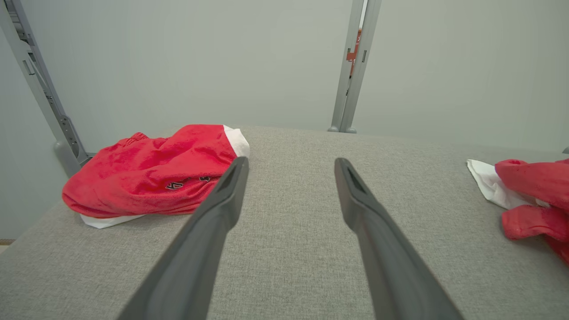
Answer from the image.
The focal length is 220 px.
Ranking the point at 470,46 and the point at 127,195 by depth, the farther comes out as the point at 470,46.
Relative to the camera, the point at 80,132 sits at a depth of 0.801 m.
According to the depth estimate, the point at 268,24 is 0.616 m from the camera.
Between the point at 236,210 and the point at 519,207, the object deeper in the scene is the point at 519,207.
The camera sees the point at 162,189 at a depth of 0.231 m.
